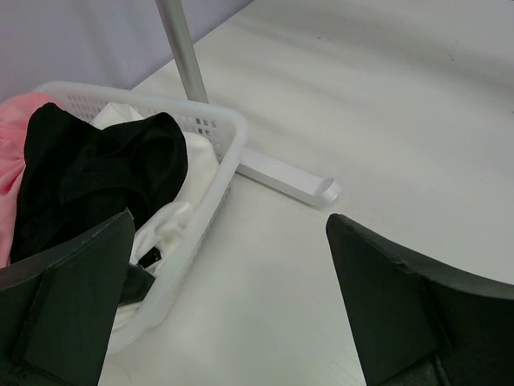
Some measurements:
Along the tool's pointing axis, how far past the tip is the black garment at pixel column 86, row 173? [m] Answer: 0.099
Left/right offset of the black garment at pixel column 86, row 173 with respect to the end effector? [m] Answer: left by 0.122
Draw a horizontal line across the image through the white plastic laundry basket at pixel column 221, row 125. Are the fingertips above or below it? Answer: below
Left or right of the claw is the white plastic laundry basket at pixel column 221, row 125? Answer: left
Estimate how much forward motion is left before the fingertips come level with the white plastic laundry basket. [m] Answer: 0.208
